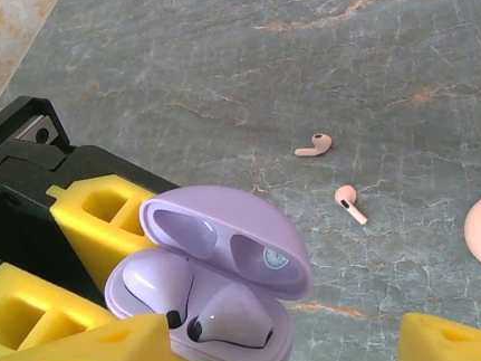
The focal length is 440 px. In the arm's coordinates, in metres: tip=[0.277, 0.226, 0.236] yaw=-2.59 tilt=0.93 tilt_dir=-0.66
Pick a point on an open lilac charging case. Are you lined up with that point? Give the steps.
Open lilac charging case: at (213, 284)
Spot straight below the gripper: (305, 334)
Offset right in the image ≈ -0.022 m
Offset up in the image ≈ 0.012 m
Image right, in the arm's axes = (cos(yaw), sin(yaw)) = (cos(-2.59), sin(-2.59)) = (-0.852, -0.524)
Image up, in the arm's axes = (-sin(yaw), cos(yaw)) = (0.524, -0.852)
Move = offset right × image right + offset up × image up = -0.022 × (-0.852, -0.524) + 0.012 × (0.524, -0.852) = (0.025, 0.001) m
Target = tip + move = (0.277, 0.226) + (0.025, 0.001) = (0.302, 0.227) m
Length of the move = √(0.025² + 0.001²) = 0.025 m
Lined up (within 0.02 m)? 0.025 ≥ 0.02, so no
